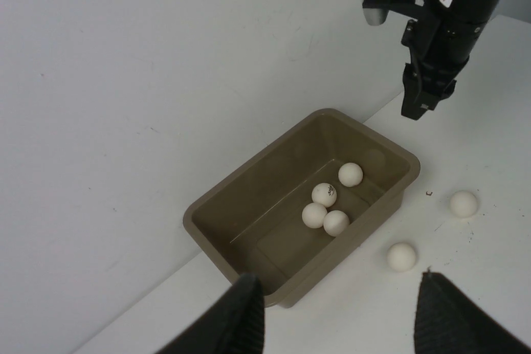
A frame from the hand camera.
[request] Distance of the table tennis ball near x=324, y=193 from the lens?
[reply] 28.1 in
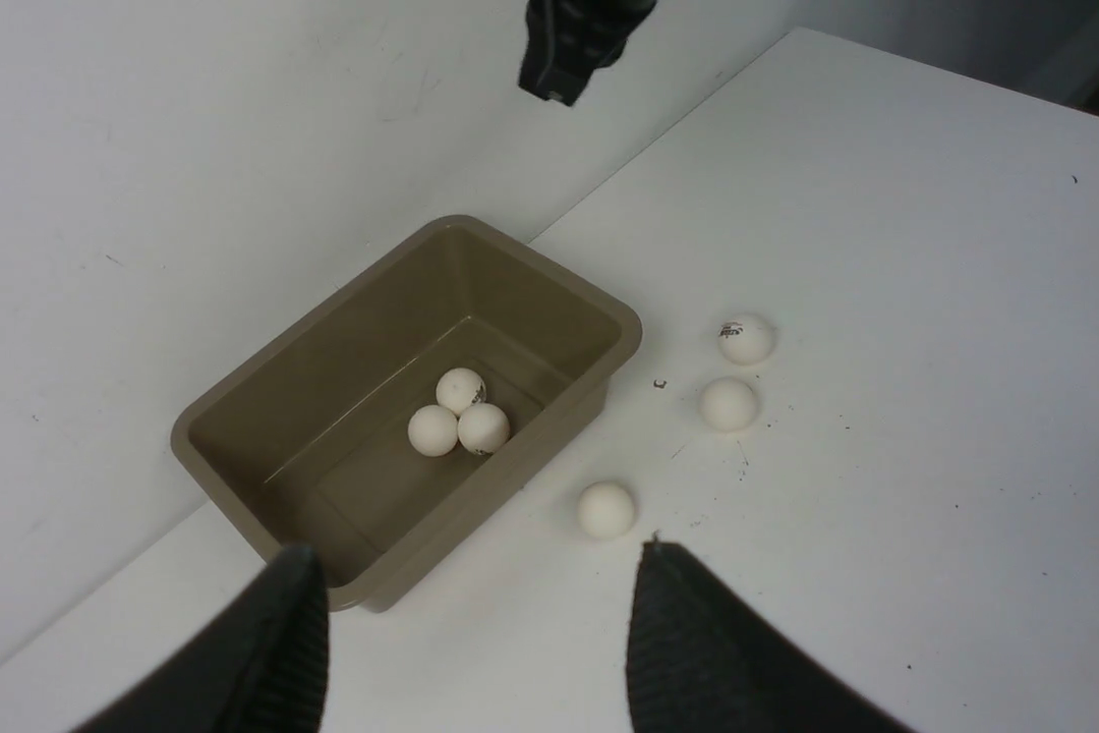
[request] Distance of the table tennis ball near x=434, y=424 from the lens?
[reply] 27.4 in
